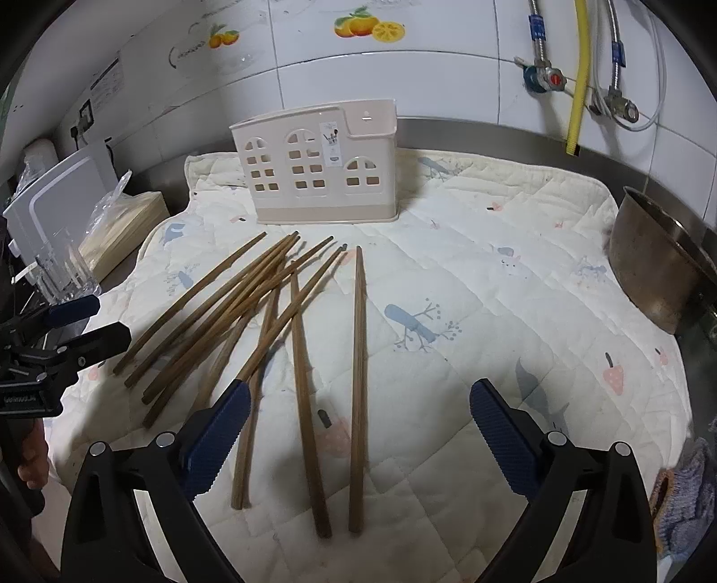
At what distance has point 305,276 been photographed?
0.832ft

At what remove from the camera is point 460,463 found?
0.410ft

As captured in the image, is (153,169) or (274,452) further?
(153,169)

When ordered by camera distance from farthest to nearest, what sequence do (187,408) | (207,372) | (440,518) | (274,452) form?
(207,372) > (187,408) > (274,452) > (440,518)

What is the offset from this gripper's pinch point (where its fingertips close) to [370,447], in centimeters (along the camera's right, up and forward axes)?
(0.6, -4.3, 1.0)

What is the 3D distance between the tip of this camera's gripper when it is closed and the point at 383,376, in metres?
0.05

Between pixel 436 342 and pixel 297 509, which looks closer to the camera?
pixel 297 509

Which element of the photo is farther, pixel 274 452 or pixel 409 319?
pixel 409 319

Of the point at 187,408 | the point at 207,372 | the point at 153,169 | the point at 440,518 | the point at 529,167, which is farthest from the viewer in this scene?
the point at 153,169

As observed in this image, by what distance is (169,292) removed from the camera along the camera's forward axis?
26.3 cm

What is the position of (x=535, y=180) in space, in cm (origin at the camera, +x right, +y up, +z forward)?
(25.6, 17.8, 30.7)

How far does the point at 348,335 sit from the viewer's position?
200 mm

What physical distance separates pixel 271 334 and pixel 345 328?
0.182 ft

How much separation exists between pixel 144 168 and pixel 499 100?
2.435 feet

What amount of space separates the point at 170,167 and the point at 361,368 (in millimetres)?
567

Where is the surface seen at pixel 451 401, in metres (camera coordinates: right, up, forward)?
(0.057, -0.058, 0.153)

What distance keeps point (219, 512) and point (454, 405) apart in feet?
0.51

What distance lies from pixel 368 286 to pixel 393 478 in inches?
6.08

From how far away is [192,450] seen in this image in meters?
0.06

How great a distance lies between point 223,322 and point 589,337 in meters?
0.31

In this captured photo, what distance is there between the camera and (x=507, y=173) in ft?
1.04

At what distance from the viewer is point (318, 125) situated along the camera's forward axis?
23.8 cm

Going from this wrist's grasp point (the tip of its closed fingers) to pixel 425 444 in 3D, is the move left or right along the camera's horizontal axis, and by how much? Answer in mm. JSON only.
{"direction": "right", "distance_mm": 37}

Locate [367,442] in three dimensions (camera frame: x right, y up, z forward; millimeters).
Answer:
(5, -77, 142)

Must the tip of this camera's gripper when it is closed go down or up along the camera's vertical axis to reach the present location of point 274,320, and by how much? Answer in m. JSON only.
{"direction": "up", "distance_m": 0.024}

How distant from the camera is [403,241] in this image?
11.10 inches

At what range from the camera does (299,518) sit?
0.11 metres
